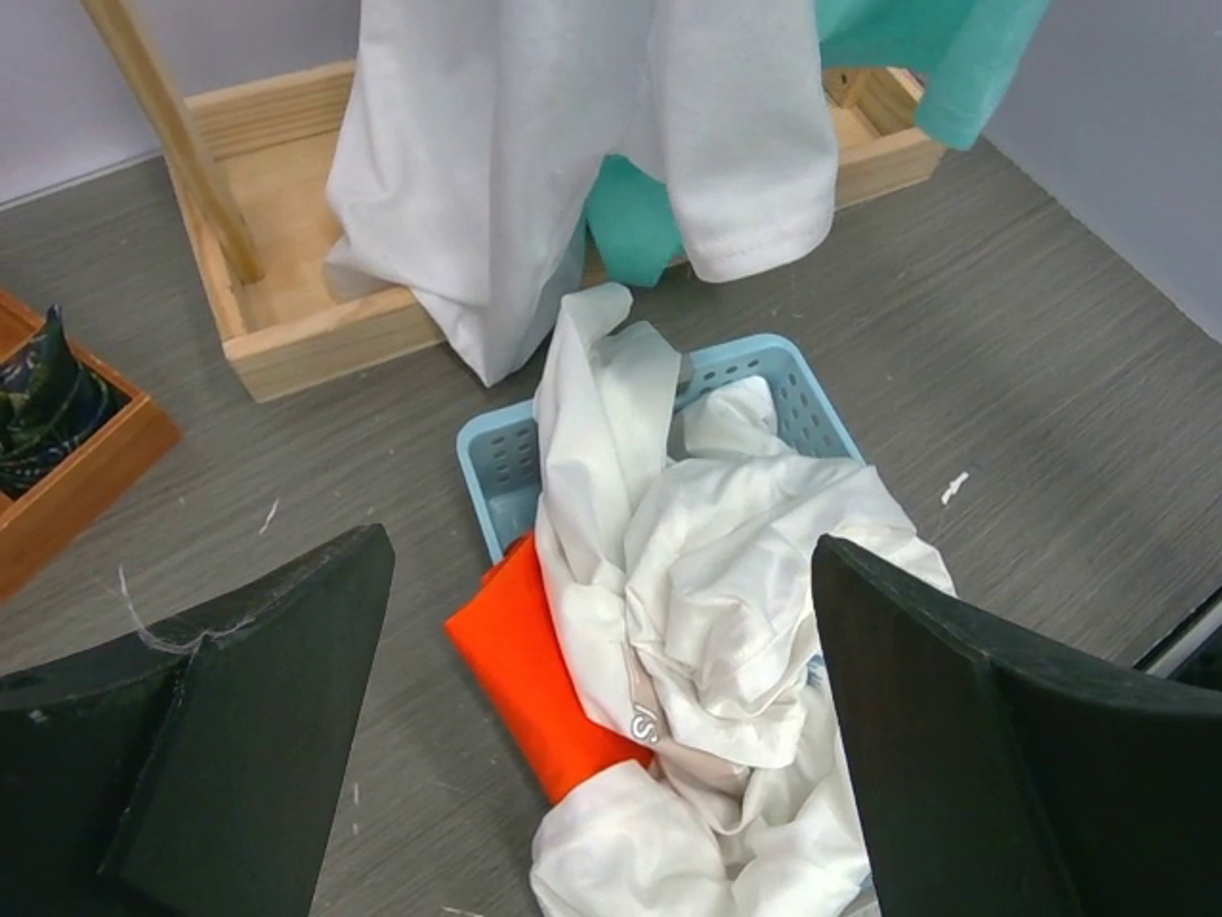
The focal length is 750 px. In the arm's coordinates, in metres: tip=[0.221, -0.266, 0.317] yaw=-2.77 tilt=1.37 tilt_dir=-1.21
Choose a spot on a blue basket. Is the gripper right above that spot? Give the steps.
Blue basket: at (499, 444)
Where the gripper would land: (567, 714)
Gap right in the picture ≈ -0.043 m
Gap up in the picture ≈ 0.150 m
Picture right, in the arm's axes = (cos(yaw), sin(yaw)) = (cos(-2.77), sin(-2.77)) = (-0.932, -0.363)
Picture up, in the arm's axes = (-sin(yaw), cos(yaw)) = (0.363, -0.932)
Move = gap right × picture right + gap up × picture up = -0.043 × (-0.932, -0.363) + 0.150 × (0.363, -0.932) = (0.095, -0.124) m
New position = tip + move = (0.221, -0.266) + (0.095, -0.124) = (0.316, -0.390) m
Distance to move = √(0.095² + (-0.124)²) = 0.156 m
Lined up (within 0.02 m)? 0.156 ≥ 0.02, so no
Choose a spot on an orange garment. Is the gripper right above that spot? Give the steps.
Orange garment: at (503, 635)
Where the gripper would land: (567, 714)
Gap right in the picture ≈ -0.029 m
Gap up in the picture ≈ 0.032 m
Picture right, in the arm's axes = (cos(yaw), sin(yaw)) = (cos(-2.77), sin(-2.77)) = (-0.932, -0.363)
Picture up, in the arm's axes = (-sin(yaw), cos(yaw)) = (0.363, -0.932)
Move = gap right × picture right + gap up × picture up = -0.029 × (-0.932, -0.363) + 0.032 × (0.363, -0.932) = (0.039, -0.019) m
New position = tip + move = (0.221, -0.266) + (0.039, -0.019) = (0.260, -0.285) m
Distance to move = √(0.039² + (-0.019)²) = 0.043 m
Lined up (within 0.02 m)? 0.043 ≥ 0.02, so no
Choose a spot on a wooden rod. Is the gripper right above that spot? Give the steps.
Wooden rod: at (149, 67)
Where the gripper would land: (567, 714)
Gap right in the picture ≈ -0.223 m
Gap up in the picture ≈ 0.293 m
Picture right, in the arm's axes = (cos(yaw), sin(yaw)) = (cos(-2.77), sin(-2.77)) = (-0.932, -0.363)
Picture up, in the arm's axes = (-sin(yaw), cos(yaw)) = (0.363, -0.932)
Move = gap right × picture right + gap up × picture up = -0.223 × (-0.932, -0.363) + 0.293 × (0.363, -0.932) = (0.314, -0.192) m
New position = tip + move = (0.221, -0.266) + (0.314, -0.192) = (0.535, -0.458) m
Distance to move = √(0.314² + (-0.192)²) = 0.368 m
Lined up (within 0.02 m)? 0.368 ≥ 0.02, so no
